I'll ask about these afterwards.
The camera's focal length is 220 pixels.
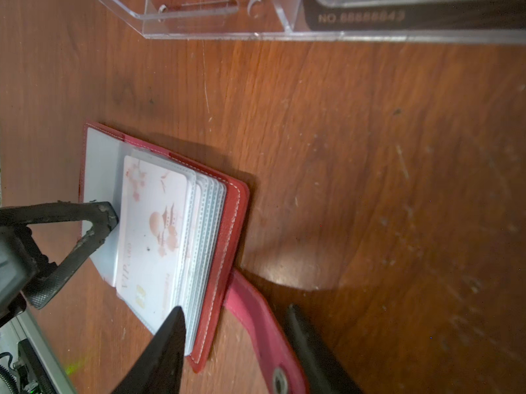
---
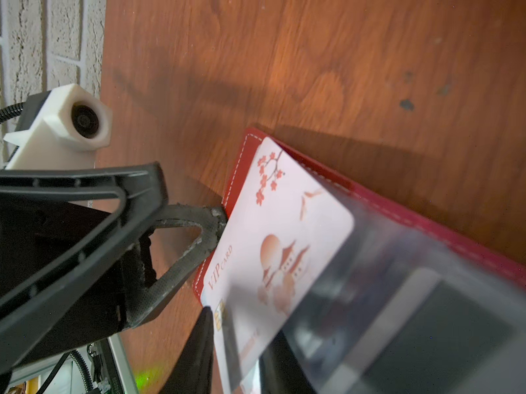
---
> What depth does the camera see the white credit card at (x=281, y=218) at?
8.0cm
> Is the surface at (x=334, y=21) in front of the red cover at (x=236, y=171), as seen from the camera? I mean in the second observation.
yes
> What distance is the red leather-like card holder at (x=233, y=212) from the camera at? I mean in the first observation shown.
10.2cm
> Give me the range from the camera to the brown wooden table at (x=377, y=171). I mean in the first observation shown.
8.2cm
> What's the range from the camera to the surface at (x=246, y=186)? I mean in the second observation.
10.2cm
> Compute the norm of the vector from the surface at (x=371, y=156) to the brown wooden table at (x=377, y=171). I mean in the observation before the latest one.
0.5cm
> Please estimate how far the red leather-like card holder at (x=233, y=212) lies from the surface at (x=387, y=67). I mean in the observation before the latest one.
7.5cm
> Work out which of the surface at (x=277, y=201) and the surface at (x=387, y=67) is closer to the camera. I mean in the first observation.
the surface at (x=387, y=67)
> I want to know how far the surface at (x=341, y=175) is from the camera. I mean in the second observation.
8.3cm
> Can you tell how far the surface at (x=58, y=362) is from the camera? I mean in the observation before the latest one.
24.8cm
